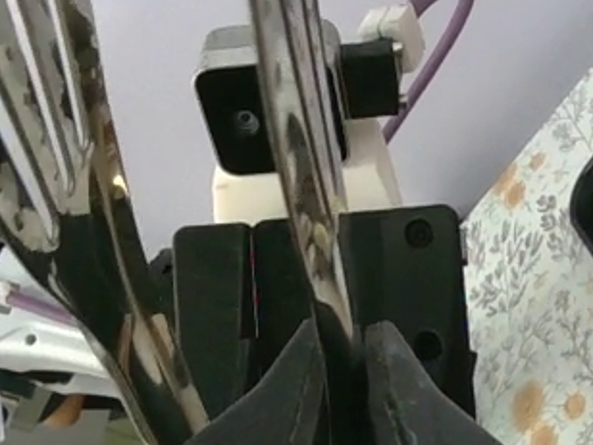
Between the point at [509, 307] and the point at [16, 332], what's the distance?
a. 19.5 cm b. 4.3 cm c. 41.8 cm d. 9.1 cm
c

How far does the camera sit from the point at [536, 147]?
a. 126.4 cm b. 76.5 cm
b

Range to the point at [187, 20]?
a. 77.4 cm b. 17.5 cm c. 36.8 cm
a

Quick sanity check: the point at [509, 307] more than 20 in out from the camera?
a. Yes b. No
a

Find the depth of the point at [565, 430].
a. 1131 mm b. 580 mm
b

